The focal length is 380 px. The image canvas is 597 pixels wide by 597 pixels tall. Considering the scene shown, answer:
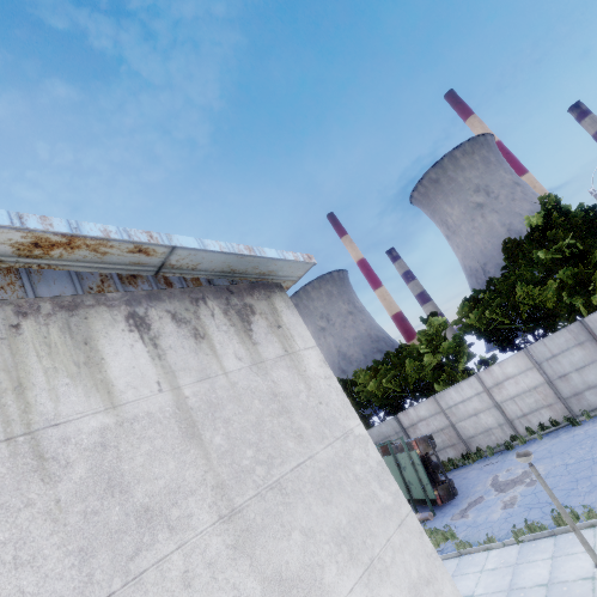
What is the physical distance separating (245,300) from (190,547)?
3.26m

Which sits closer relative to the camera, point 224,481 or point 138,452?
point 138,452

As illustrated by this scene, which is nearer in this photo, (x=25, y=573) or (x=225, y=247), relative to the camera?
(x=25, y=573)

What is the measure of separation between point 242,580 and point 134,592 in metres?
0.98

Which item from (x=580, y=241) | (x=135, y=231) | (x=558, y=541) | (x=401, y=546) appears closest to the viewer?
(x=135, y=231)

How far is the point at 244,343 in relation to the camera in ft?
17.3

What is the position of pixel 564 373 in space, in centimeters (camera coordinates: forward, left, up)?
(1828, -1270, -363)

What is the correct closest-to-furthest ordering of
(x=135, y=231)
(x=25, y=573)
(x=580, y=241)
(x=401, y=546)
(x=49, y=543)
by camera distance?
(x=25, y=573)
(x=49, y=543)
(x=135, y=231)
(x=401, y=546)
(x=580, y=241)

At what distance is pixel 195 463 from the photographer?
3.84m

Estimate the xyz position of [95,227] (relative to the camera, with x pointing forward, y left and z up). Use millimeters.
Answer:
(3992, 2118, 729)

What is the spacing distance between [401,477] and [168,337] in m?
16.8

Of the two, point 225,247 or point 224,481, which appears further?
point 225,247

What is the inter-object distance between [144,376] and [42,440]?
1.08 m

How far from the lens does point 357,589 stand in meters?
4.18

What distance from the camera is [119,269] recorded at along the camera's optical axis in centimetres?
454

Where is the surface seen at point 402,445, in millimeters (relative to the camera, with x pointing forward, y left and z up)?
(17997, -4912, -6981)

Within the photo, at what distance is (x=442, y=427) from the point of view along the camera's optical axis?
2196 cm

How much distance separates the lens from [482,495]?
50.5 feet

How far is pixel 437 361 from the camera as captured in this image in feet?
79.9

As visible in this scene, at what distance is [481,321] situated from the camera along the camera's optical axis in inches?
924

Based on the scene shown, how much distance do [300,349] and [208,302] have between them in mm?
1632

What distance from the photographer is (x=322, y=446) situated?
16.7 ft

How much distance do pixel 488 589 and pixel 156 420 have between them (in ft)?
34.9
